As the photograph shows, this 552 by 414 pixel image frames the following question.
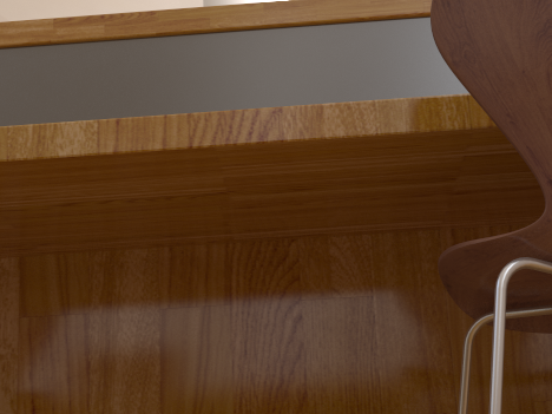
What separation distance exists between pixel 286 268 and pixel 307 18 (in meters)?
0.48

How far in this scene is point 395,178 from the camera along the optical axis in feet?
4.82

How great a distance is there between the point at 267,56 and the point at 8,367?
708 mm

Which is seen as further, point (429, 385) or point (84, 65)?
point (84, 65)

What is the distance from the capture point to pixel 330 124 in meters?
1.32

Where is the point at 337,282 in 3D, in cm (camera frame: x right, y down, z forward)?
(10, 12, 172)

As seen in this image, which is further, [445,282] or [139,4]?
[139,4]

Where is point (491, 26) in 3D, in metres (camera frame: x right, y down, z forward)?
(0.24, -0.20, 1.16)

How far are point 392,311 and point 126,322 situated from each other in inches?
17.1

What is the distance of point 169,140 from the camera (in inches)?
52.1

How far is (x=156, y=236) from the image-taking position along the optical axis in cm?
169

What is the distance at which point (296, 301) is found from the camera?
5.62 ft

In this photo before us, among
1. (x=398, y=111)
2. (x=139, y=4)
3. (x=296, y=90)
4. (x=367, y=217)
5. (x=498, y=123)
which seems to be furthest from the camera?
(x=139, y=4)

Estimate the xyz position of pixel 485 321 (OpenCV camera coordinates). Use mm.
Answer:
(273, 149, 1363)

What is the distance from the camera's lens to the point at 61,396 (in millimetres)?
1687

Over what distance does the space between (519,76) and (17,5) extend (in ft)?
20.2

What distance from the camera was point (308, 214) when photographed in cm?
161

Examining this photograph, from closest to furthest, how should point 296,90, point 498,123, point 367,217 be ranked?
point 498,123, point 367,217, point 296,90

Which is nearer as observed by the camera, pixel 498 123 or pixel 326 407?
pixel 498 123

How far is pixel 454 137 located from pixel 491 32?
0.20 meters

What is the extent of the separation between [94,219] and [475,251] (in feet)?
2.14

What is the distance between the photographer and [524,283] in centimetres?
122

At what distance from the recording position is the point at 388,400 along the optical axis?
165cm
